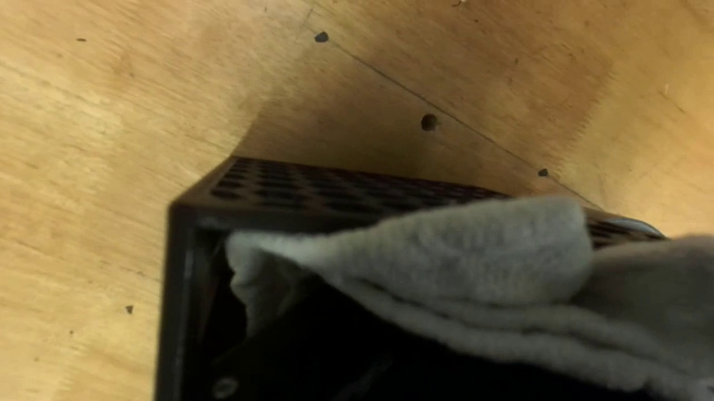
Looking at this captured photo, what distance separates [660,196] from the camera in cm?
25.9

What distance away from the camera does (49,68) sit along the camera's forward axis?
17.8 centimetres

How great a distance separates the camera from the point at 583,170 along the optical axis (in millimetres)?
243

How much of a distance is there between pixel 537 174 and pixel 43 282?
26.2 centimetres

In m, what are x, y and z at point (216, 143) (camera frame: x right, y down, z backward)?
(-0.069, -0.029, -0.198)

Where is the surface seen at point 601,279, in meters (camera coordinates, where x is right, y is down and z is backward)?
(0.044, 0.014, -0.074)

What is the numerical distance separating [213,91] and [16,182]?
0.317 ft

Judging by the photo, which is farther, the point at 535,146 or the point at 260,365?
the point at 535,146

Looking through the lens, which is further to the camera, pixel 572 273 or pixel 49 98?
pixel 49 98

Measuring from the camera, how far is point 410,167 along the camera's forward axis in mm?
220

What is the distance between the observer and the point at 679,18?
0.23 m

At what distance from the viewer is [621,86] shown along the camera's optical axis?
0.776 feet

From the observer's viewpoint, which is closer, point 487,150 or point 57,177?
point 57,177

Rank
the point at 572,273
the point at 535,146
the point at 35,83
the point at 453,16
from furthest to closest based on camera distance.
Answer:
1. the point at 535,146
2. the point at 453,16
3. the point at 35,83
4. the point at 572,273

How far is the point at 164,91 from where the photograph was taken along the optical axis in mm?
189

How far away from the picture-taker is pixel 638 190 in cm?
25.4

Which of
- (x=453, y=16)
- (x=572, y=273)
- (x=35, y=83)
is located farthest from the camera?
(x=453, y=16)

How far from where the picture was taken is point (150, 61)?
186mm

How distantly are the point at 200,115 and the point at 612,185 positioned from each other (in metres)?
0.24

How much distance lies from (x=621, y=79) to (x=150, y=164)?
0.26 meters

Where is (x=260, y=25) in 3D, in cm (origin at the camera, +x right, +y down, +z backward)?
(-4.6, -8.3, -19.2)

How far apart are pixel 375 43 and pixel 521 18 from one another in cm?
8.1

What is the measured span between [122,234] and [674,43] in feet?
1.05
